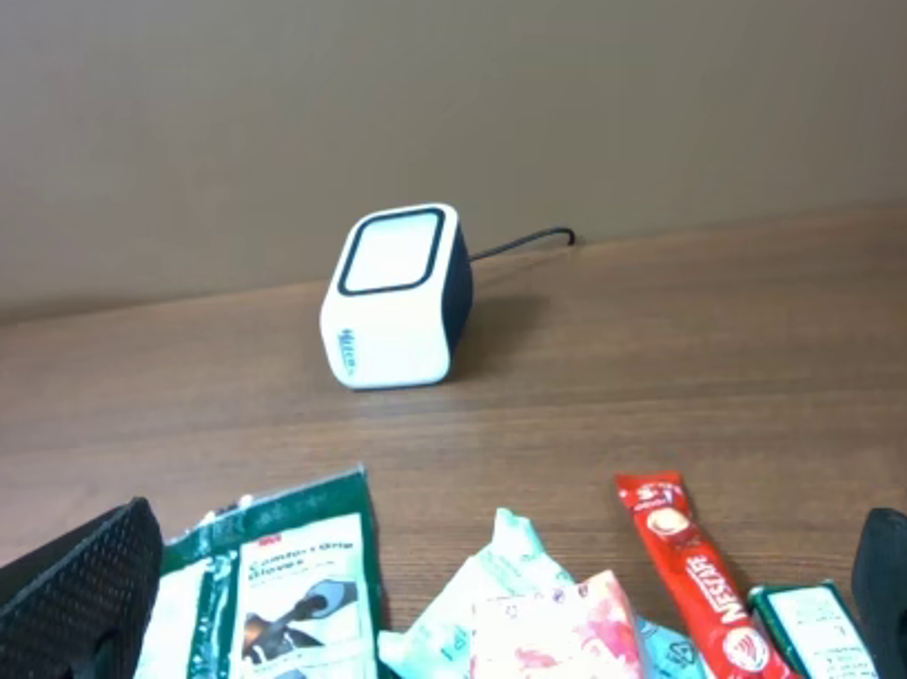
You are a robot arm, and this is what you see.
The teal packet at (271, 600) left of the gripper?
yes
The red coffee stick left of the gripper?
no
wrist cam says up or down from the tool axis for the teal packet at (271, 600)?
down
